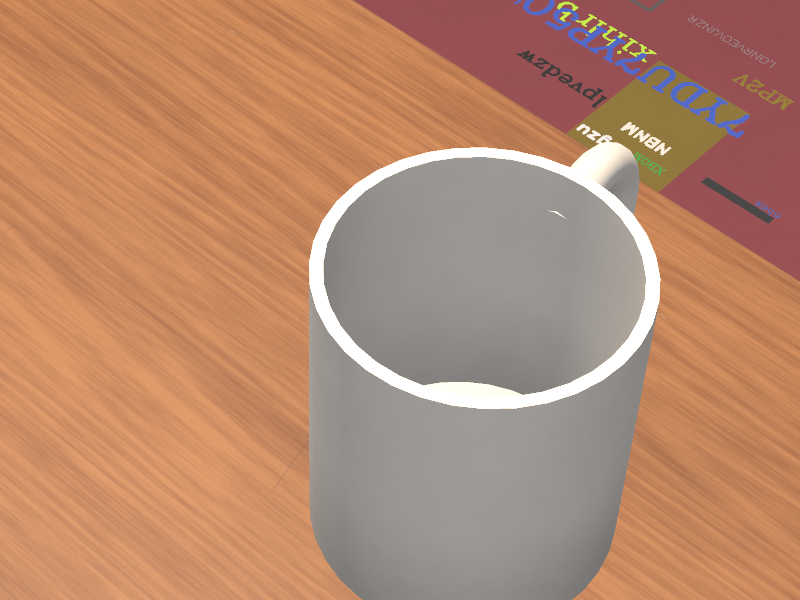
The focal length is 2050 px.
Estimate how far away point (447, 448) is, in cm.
41.6
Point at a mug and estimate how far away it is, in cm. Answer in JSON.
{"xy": [478, 321], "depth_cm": 49.3}
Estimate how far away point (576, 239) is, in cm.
46.0
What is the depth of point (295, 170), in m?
0.564
